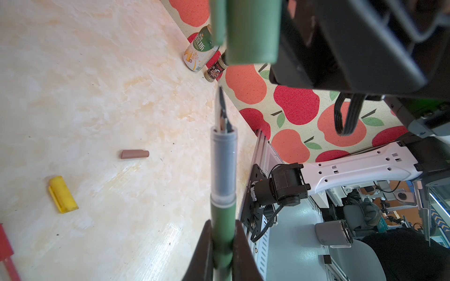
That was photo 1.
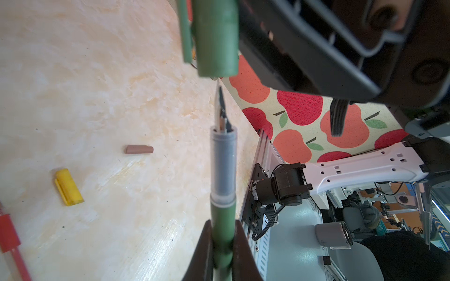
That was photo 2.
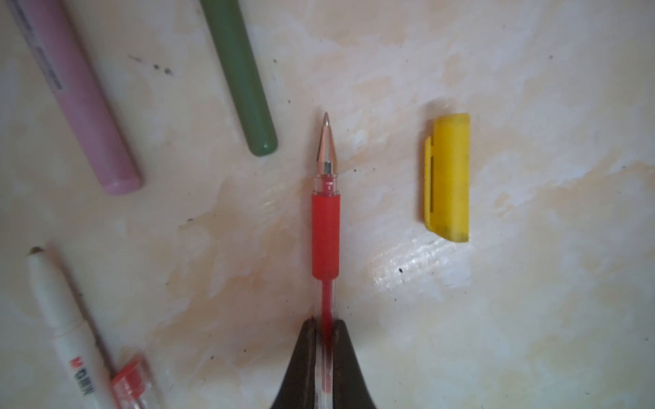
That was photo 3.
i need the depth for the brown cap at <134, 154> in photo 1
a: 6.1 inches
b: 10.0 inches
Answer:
b: 10.0 inches
